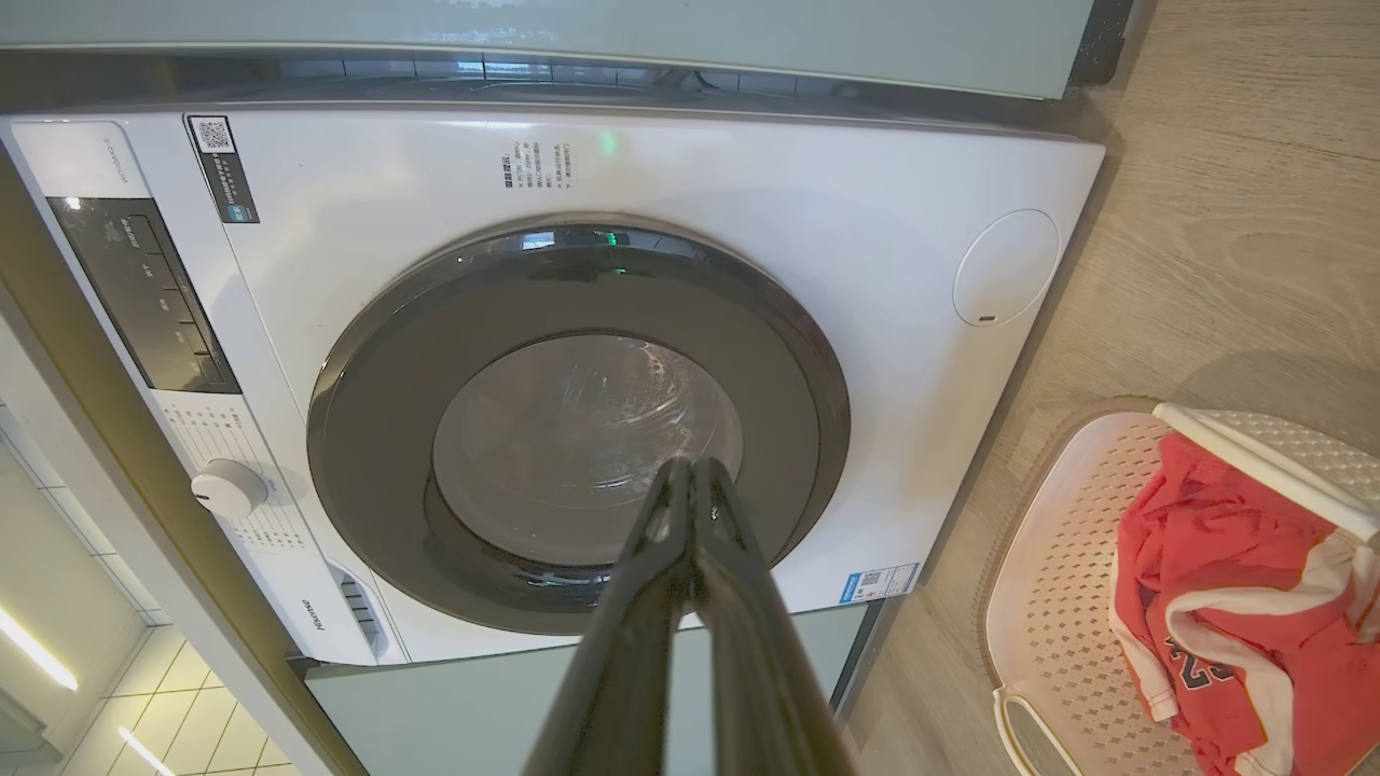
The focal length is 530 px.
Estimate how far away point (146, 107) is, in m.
0.342
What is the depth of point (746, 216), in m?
0.426
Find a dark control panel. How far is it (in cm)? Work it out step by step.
Position in the image: (151, 302)
Edge pixels: (99, 197), (200, 391)
Span in pixels = √((200 − 99)² + (391 − 197)²) = 219 px
Actual span ≈ 15.9 cm
Depth = focal length × actual span / span in pixels = 530 × 15.9 / 219 = 38.5 cm
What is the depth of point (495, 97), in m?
0.376
